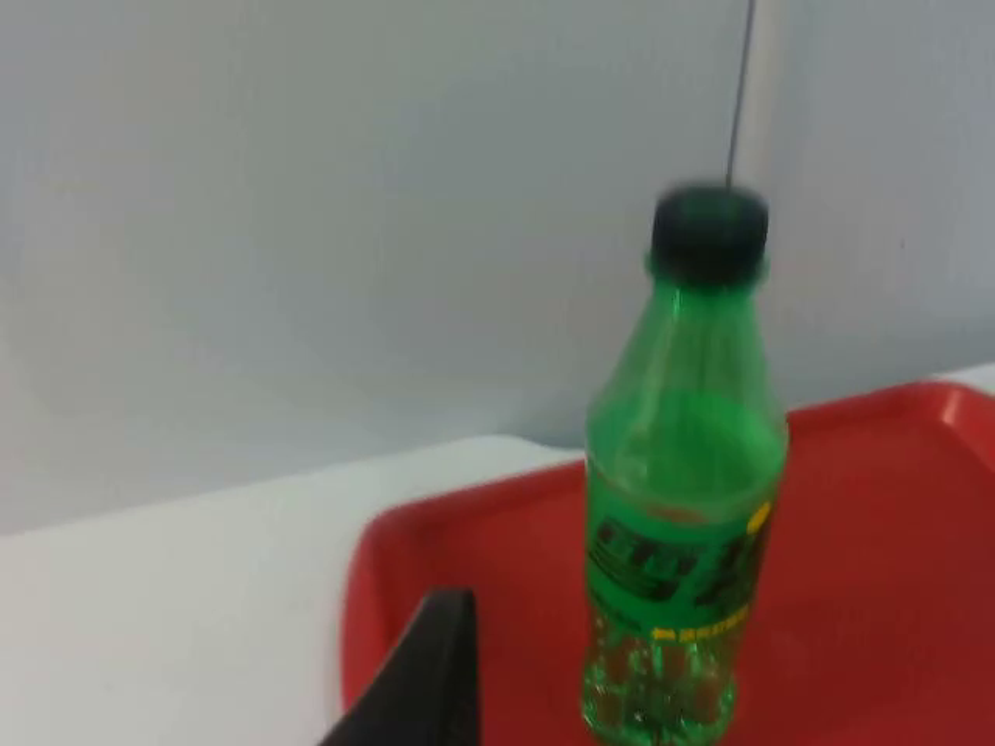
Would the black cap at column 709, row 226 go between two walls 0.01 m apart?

no

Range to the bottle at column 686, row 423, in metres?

0.274

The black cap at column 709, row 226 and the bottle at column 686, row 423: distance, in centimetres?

6.2

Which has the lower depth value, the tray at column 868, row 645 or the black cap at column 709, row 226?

black cap

